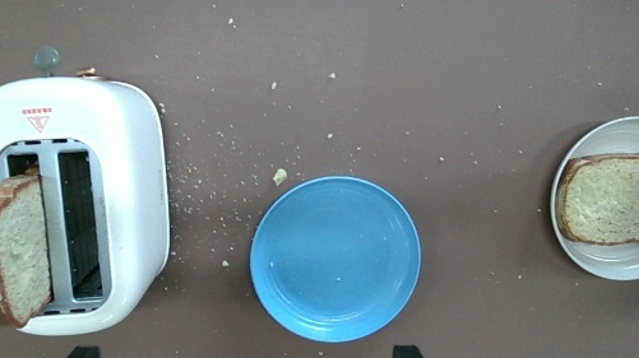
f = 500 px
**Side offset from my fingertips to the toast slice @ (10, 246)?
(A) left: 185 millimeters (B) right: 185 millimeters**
A

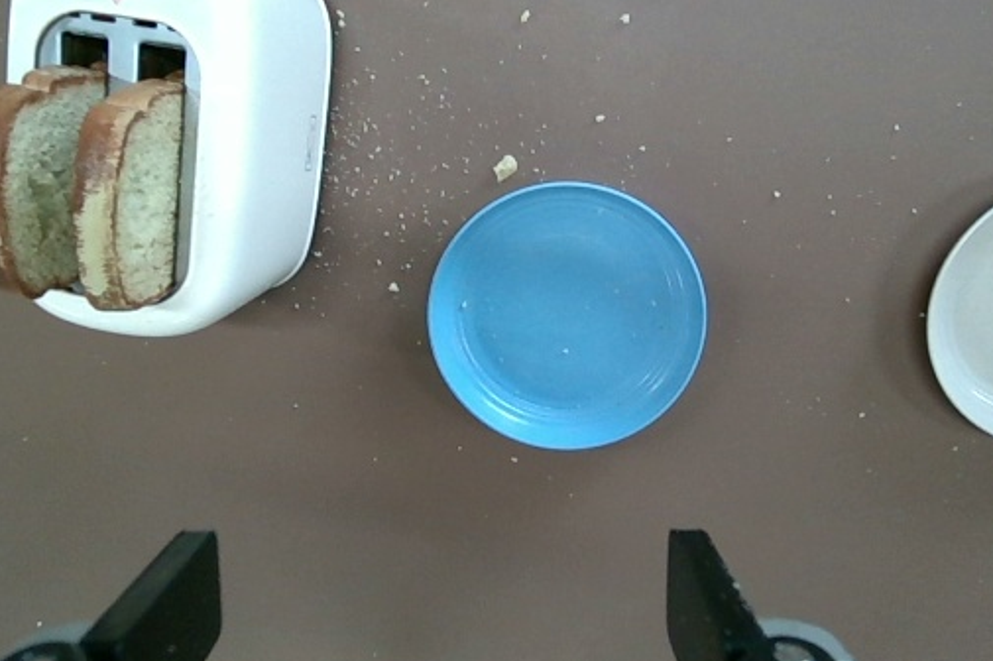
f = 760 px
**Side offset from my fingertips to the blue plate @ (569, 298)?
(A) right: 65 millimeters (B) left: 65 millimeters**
A

